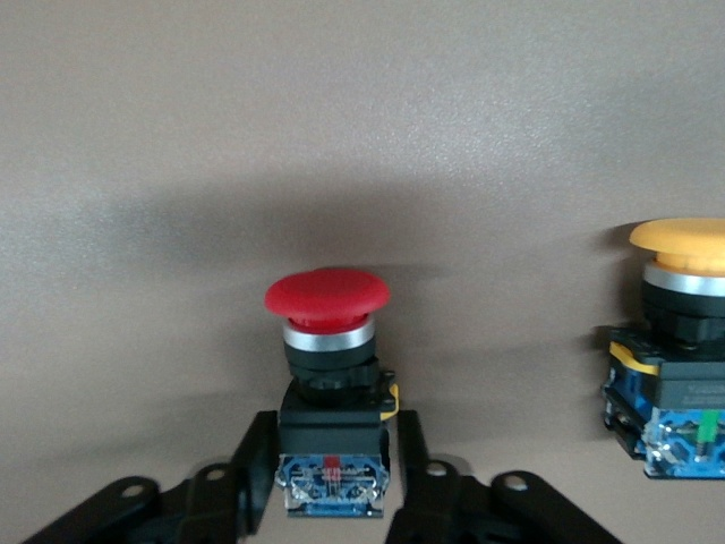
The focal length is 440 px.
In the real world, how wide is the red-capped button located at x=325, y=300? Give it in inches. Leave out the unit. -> 1.4
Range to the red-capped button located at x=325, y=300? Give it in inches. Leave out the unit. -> 5.0
